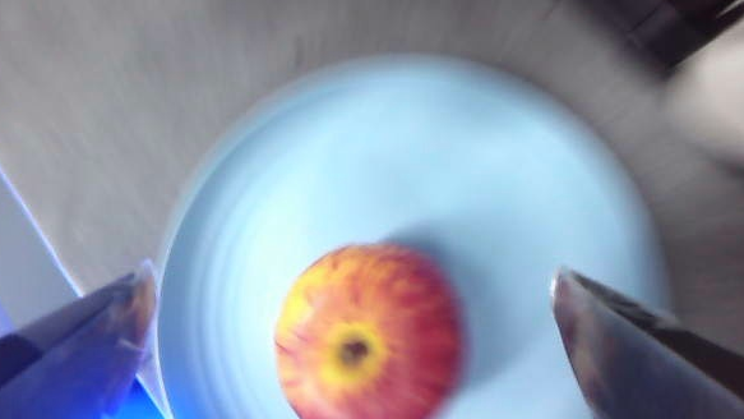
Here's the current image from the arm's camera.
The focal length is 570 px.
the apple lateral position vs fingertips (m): right 0.004
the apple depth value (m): 0.178
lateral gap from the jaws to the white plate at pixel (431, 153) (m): right 0.032
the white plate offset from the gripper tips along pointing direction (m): 0.120
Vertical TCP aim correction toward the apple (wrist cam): down
